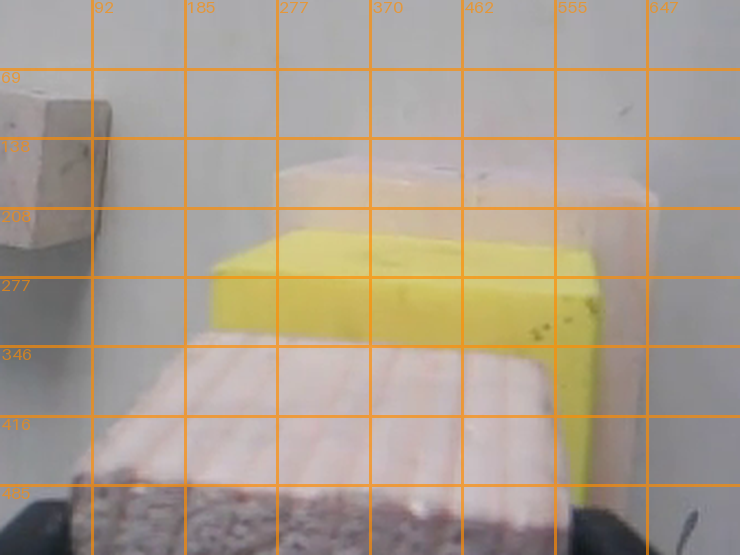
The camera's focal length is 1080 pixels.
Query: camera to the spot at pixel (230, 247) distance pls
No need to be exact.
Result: 311 mm
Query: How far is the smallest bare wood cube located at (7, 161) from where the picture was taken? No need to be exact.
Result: 278 mm
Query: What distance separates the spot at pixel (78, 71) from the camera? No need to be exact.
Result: 312 mm
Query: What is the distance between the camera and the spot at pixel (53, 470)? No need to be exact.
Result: 331 mm
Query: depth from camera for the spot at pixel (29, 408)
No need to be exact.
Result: 330 mm
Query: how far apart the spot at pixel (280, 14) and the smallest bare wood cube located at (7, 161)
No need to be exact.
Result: 84 mm
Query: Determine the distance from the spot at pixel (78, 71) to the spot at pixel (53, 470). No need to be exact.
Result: 122 mm
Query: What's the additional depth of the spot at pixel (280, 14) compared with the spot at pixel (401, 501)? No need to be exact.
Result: 204 mm
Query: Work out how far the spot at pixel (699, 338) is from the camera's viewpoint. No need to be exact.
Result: 291 mm
